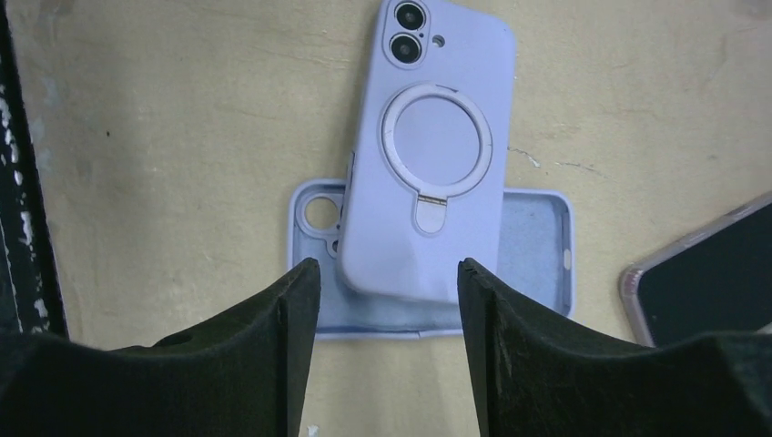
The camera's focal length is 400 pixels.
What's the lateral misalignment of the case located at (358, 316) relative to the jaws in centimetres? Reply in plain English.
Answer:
The lateral shift required before the jaws line up with the case located at (358, 316) is 1.6 cm to the left.
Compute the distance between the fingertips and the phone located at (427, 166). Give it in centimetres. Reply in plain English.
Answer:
Measured from the fingertips, the phone located at (427, 166) is 5.7 cm away.
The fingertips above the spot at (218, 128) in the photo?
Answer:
No.
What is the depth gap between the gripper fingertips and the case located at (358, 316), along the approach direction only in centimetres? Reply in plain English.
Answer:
The remaining forward travel before the fingers are even with the case located at (358, 316) is 0.6 cm.
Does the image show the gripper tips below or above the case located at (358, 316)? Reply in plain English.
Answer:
The gripper tips appear above the case located at (358, 316) in the image.
